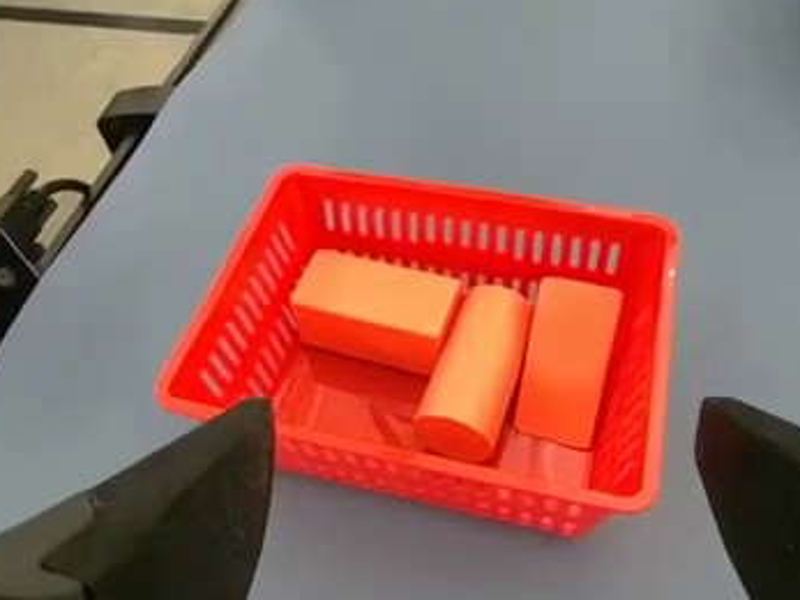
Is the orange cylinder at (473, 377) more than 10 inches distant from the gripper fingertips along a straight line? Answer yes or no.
No.

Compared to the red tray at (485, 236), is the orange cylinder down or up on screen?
down

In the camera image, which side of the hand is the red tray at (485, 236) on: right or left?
right

